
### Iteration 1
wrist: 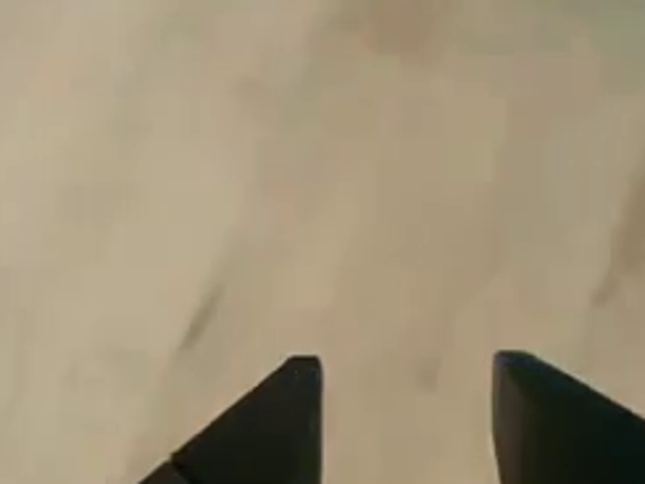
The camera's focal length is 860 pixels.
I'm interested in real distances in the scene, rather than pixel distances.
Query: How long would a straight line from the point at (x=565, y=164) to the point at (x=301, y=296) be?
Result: 12.2 cm
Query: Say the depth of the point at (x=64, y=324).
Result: 31.8 cm

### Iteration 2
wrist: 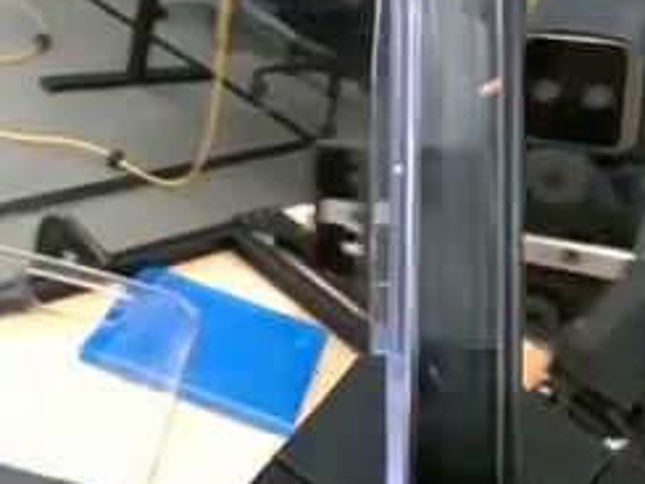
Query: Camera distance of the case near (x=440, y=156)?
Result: 7.3 cm
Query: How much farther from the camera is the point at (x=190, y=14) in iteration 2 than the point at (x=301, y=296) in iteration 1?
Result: 367.2 cm
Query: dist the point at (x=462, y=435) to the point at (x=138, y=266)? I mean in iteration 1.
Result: 14.2 cm

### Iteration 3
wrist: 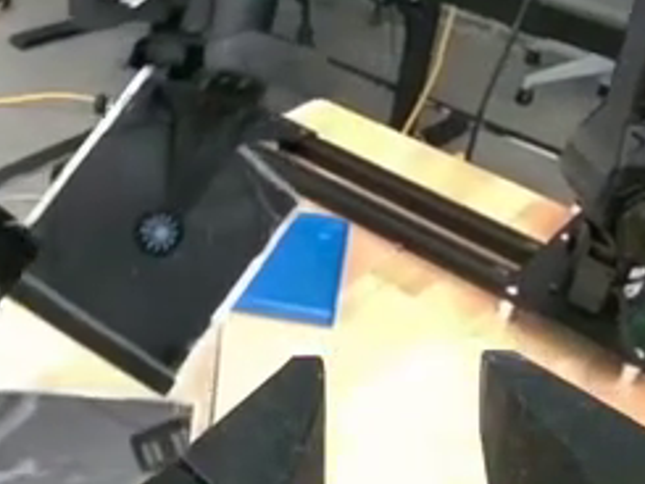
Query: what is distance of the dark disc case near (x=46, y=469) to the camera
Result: 52.5 cm
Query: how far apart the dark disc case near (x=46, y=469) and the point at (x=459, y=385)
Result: 30.3 cm
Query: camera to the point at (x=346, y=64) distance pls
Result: 311.1 cm
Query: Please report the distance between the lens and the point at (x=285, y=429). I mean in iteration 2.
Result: 65.1 cm
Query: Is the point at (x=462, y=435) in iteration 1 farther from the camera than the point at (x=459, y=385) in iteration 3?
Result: nope
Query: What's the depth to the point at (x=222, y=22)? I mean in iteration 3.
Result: 42.7 cm
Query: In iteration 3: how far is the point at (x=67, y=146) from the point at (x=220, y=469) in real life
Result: 264.0 cm
